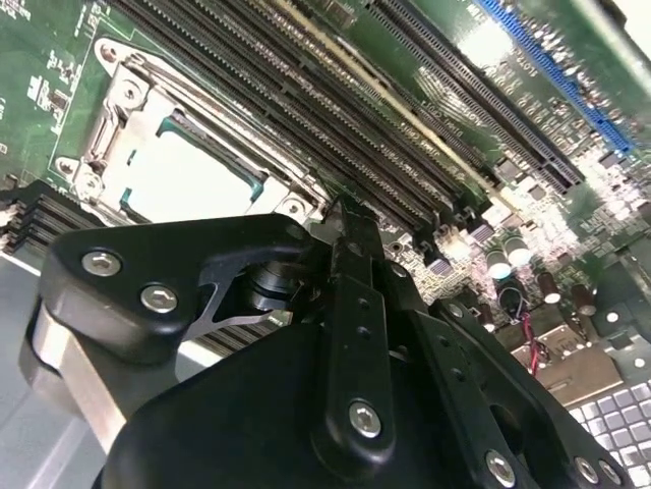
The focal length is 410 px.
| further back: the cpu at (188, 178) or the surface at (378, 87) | The cpu at (188, 178) |
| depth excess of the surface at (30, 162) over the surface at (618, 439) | 28 mm |
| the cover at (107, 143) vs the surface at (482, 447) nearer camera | The surface at (482, 447) |
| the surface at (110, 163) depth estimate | 154 mm |
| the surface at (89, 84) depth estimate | 143 mm |
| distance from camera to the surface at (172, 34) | 127 mm |
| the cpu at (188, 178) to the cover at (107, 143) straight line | 33 mm |
